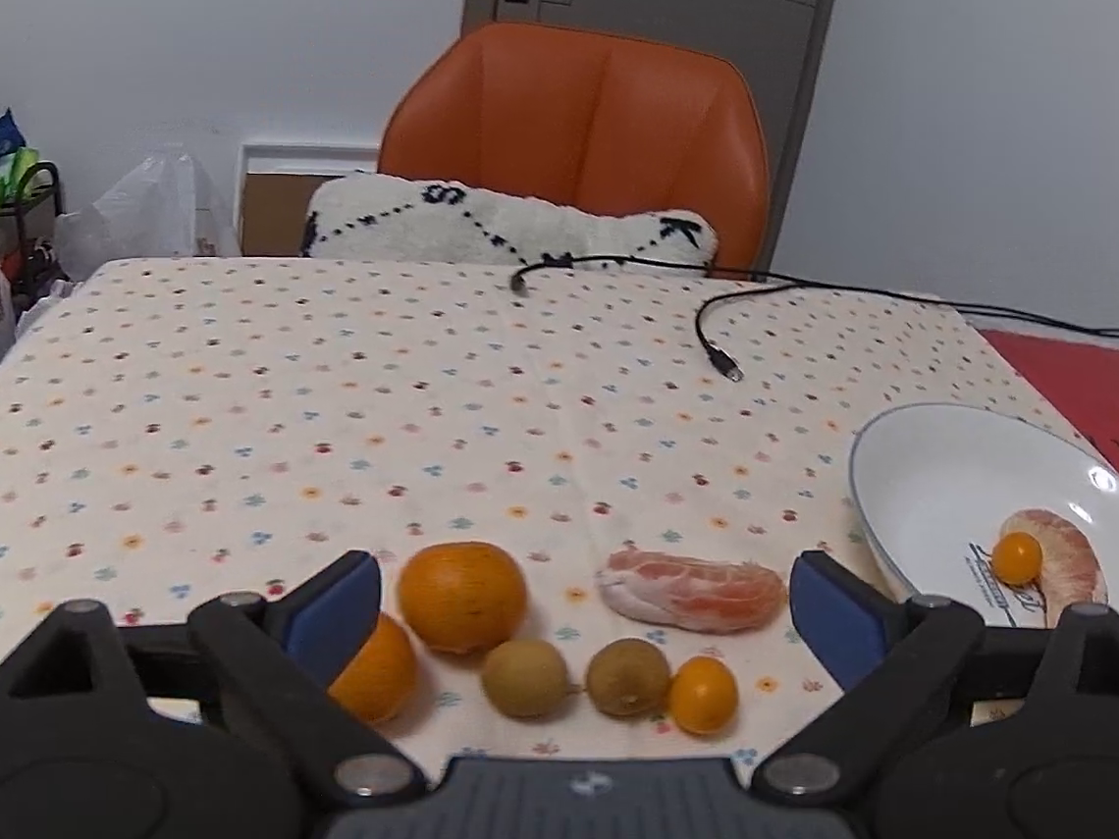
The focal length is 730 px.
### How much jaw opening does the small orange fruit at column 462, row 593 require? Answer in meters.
0.042 m

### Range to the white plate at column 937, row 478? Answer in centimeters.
35.2 cm

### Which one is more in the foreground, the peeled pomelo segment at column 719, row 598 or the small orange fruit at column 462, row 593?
the small orange fruit

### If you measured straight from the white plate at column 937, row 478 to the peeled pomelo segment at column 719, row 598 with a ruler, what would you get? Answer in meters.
0.169 m

